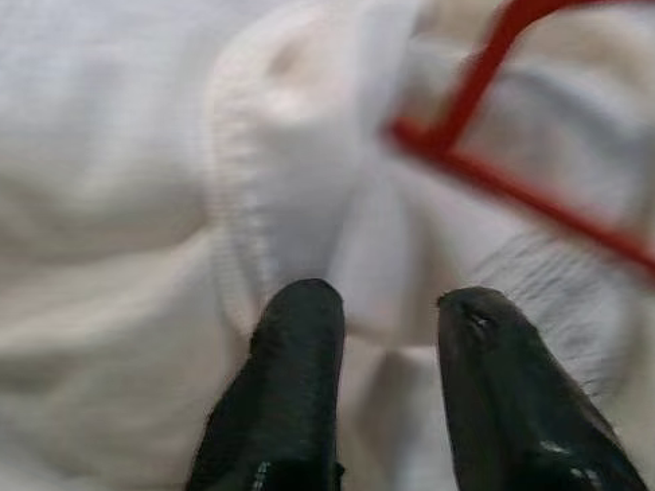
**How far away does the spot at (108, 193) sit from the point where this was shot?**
9.0 centimetres

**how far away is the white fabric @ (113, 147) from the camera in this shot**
9.1 centimetres

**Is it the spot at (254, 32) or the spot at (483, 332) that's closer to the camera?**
The spot at (483, 332)

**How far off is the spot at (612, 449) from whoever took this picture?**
5.9 centimetres

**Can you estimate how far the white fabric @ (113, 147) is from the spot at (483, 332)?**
6.6 centimetres

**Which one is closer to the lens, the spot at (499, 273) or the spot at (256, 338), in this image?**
The spot at (256, 338)

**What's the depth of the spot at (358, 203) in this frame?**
10.7 centimetres

